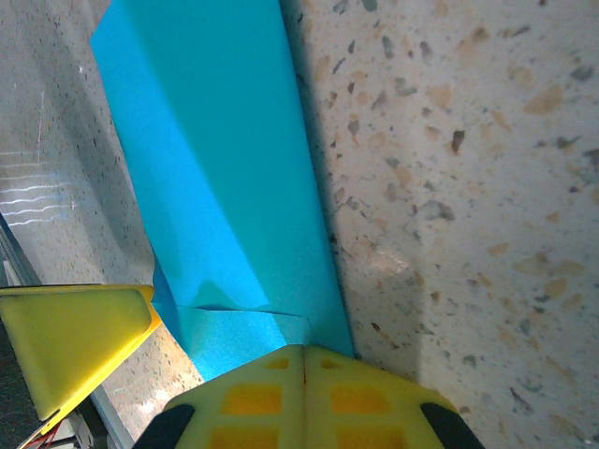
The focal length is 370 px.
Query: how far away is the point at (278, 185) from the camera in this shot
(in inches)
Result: Maybe 3.4 in.
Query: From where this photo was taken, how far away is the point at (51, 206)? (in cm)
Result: It's roughly 26.3 cm from the lens.
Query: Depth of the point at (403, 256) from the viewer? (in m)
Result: About 0.069 m from the camera.
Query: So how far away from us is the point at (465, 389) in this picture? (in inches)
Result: Around 2.6 in.
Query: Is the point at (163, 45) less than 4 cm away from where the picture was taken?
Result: No.
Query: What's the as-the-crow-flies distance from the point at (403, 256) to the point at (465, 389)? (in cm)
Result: Somewhere around 2.6 cm.
